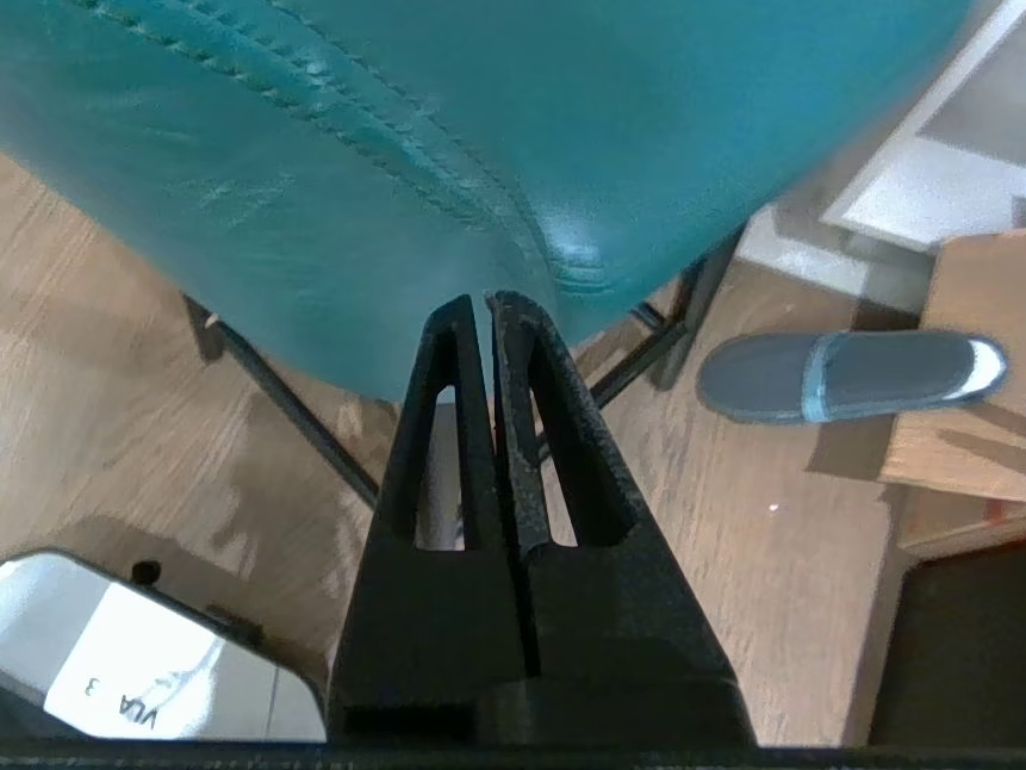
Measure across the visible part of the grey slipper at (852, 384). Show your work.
True size ~ 8.9 cm
Edges: (851, 333), (853, 418)
Apparent size = sqrt((853 - 851)**2 + (418 - 333)**2) = 85 px
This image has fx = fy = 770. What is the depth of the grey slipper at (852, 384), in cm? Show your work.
Distance from the camera = focal length * true size / apparent size = 770 * 8.9 / 85 = 80.6 cm
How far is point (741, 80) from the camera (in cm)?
31.4
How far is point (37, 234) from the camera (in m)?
0.979
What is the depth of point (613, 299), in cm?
30.1
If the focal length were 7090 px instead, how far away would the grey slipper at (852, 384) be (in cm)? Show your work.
Distance from the camera = focal length * true size / apparent size = 7090 * 8.9 / 85 = 742.4 cm
